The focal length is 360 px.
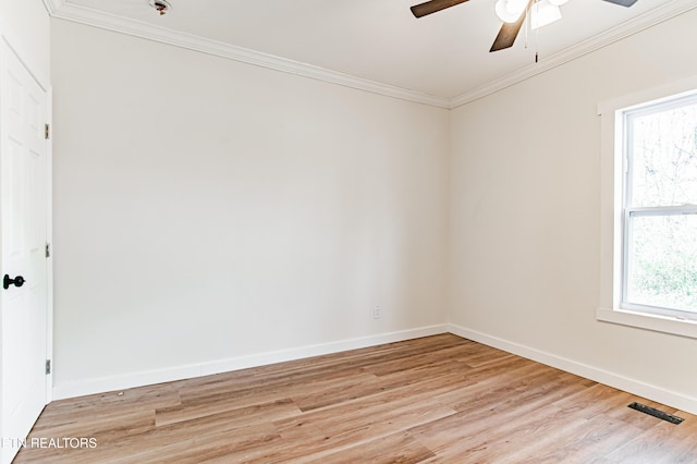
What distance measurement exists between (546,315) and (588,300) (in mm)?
417

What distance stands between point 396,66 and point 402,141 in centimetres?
80

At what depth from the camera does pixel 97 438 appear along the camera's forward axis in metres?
2.05

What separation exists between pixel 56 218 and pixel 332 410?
2.29m

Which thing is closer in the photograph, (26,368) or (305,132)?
(26,368)

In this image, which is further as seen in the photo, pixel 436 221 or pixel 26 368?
pixel 436 221

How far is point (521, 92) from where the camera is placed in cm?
348

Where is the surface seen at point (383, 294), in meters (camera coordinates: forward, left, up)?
(3.84, -0.37, -0.66)

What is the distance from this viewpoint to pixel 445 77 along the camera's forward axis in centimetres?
363

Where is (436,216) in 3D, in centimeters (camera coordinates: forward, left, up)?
(421, -102, 18)

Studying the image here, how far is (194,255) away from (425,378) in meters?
2.11

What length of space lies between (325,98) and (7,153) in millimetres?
2430

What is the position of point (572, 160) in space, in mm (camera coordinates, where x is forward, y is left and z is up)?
(3057, -1886, 601)

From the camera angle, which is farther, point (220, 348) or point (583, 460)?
point (220, 348)

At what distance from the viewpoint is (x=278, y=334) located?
129 inches

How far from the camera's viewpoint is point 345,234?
143 inches

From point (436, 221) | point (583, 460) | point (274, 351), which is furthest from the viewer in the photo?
point (436, 221)

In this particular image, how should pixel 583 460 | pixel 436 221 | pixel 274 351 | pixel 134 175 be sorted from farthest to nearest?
pixel 436 221
pixel 274 351
pixel 134 175
pixel 583 460

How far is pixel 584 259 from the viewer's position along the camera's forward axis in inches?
117

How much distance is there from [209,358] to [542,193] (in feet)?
10.6

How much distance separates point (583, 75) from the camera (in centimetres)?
296

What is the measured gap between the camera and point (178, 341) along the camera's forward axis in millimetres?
2863

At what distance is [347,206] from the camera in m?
3.63
